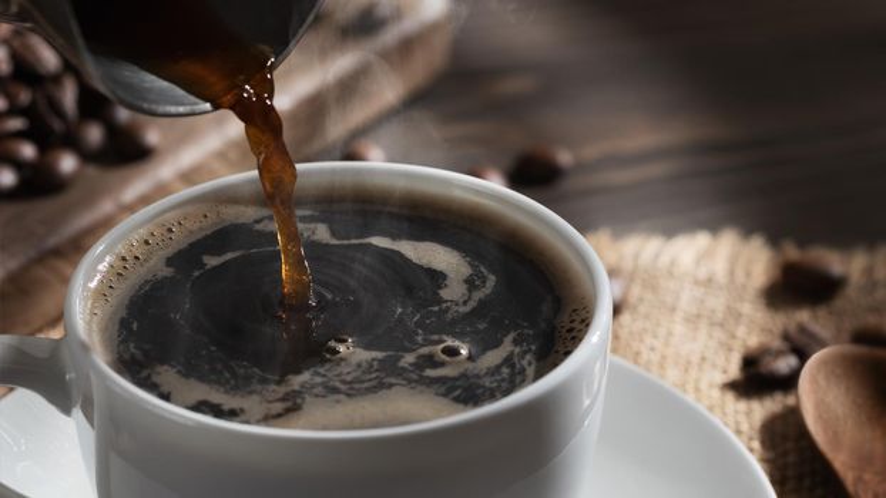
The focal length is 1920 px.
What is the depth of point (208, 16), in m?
0.302
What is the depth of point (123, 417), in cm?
28.8
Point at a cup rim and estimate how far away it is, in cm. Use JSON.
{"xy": [449, 421], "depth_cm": 27.8}
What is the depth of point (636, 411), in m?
0.356
